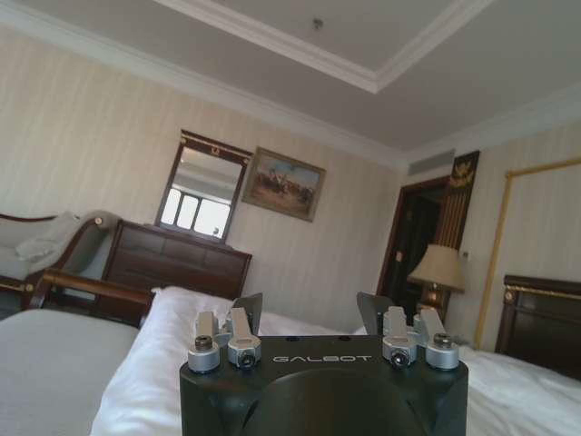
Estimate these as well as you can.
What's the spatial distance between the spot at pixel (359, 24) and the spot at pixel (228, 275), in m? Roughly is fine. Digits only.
2.25
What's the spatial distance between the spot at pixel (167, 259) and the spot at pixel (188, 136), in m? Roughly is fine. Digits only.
1.26
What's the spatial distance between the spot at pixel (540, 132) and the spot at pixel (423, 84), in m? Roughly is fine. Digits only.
0.92
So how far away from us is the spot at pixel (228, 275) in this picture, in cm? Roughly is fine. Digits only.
319
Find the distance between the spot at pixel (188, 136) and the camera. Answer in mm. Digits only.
3530
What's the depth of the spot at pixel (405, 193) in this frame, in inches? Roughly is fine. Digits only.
162
